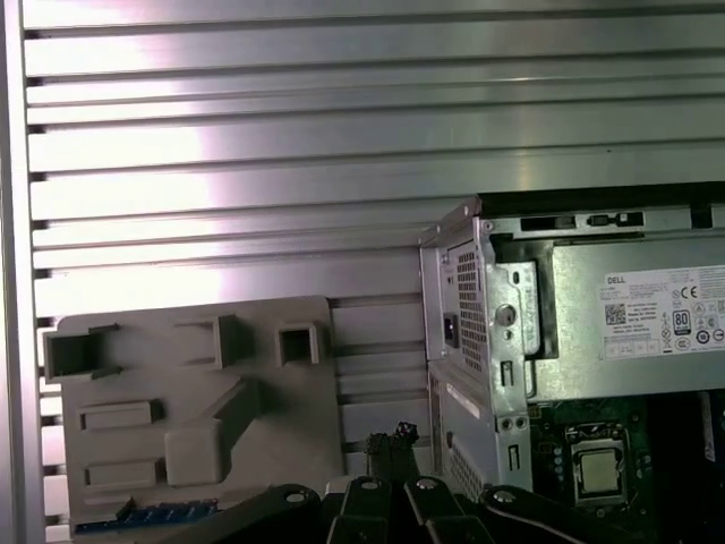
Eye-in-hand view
Find the real distance, not the image one, between the spot at pixel x=205, y=213 and the spot at pixel x=546, y=338. Measure in cm. Reply in plain English.
=> That's roughly 28.0 cm.
What's the distance from my viewpoint to the spot at pixel x=461, y=372? Measure in cm. Reply in plain English.
=> Looks like 30.9 cm.
Between the spot at pixel x=73, y=285 and the spot at pixel x=461, y=372, how far is it? Measure in cm. Reply in plain English.
=> 31.4 cm
In this picture, how far from the camera is the spot at pixel x=546, y=338? Measure in cm. Reply in plain English.
=> Maybe 20.7 cm.
Work out how far the spot at pixel x=281, y=255 is from the camera's viewpoint. Measure in cm. Reply in plain English.
=> 36.9 cm or so.
Determine whether the spot at pixel x=463, y=197 is located at a distance greater than 20 cm from the camera.
=> Yes.
